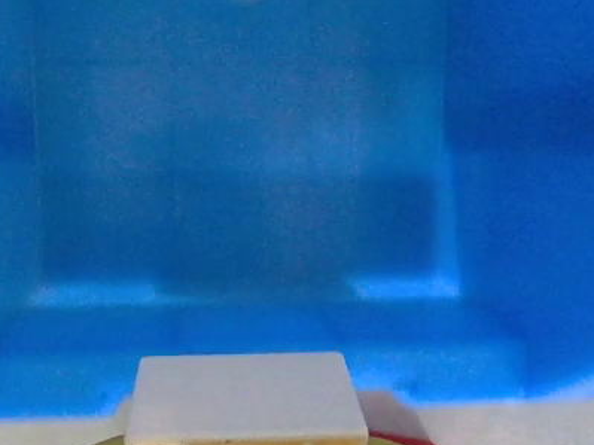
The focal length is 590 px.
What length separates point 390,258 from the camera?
0.189m

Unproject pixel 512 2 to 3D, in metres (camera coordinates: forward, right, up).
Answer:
(0.162, 0.056, 0.058)

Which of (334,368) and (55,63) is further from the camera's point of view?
(55,63)

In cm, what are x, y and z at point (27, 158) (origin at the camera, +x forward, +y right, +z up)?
(16.6, -7.9, 1.9)

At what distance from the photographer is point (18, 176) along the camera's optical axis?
0.158 metres

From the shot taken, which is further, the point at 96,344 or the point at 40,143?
the point at 40,143

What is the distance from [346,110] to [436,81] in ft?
0.097

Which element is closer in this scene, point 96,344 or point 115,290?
point 96,344

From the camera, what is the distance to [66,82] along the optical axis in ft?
0.555

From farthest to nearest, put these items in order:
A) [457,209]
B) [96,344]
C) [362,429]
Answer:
[457,209], [96,344], [362,429]

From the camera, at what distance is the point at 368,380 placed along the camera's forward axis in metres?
0.138

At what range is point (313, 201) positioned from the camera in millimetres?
184

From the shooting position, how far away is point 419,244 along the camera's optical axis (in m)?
0.190

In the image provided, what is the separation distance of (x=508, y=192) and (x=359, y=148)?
0.046 metres

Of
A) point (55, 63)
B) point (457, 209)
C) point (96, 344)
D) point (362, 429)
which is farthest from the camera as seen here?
point (457, 209)

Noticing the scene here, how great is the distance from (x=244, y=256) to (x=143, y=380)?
0.321ft

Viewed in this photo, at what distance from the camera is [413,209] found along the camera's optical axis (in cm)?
18.9

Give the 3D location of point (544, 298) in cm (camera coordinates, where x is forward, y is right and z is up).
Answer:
(14.8, 6.0, -1.9)

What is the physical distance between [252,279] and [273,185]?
0.099 feet

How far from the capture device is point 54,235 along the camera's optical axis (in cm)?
17.3

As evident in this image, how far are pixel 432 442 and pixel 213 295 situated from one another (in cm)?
9.3

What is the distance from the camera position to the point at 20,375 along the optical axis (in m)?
0.123

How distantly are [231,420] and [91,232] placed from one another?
0.113 m
